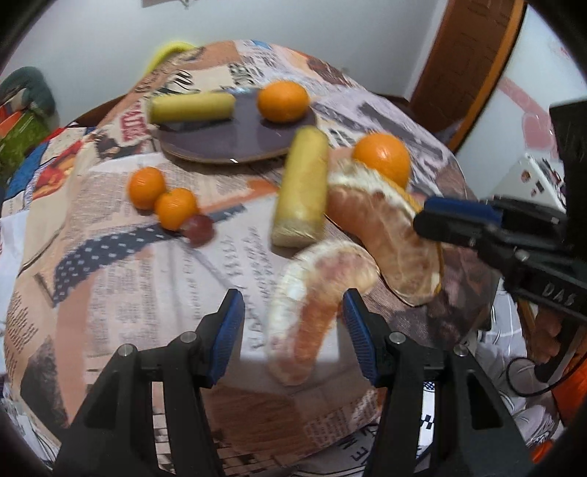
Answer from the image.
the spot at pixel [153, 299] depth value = 120 mm.
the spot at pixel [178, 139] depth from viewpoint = 206 mm.
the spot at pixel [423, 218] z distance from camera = 116 mm.
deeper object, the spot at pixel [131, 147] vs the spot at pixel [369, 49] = The spot at pixel [369, 49].
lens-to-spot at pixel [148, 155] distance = 196 mm.
